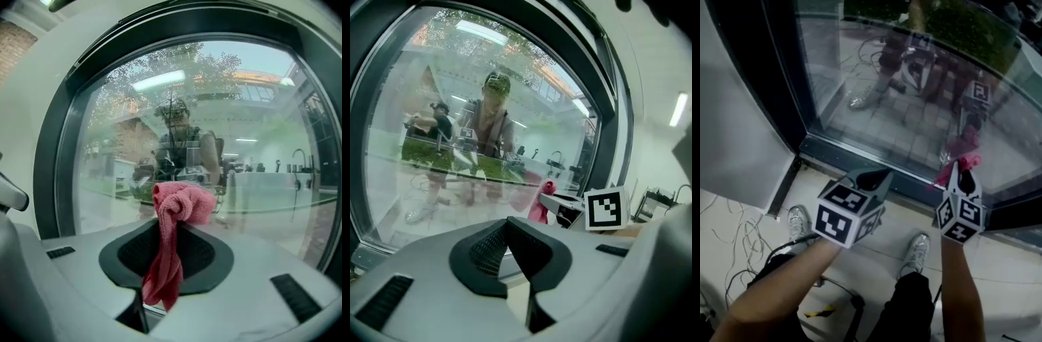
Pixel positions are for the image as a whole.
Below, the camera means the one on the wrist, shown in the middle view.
Pixel (512, 226) sits 0.090 m from the camera.
In the depth comparison of pixel (555, 210) and the pink cloth @ (538, 213), the closer one is pixel (555, 210).
The pink cloth @ (538, 213) lies at a distance from pixel (560, 203) of about 0.073 m.
Pixel (560, 203) sits 0.204 m from the camera.
Looking at pixel (593, 177) and pixel (554, 191), the one further back is pixel (593, 177).
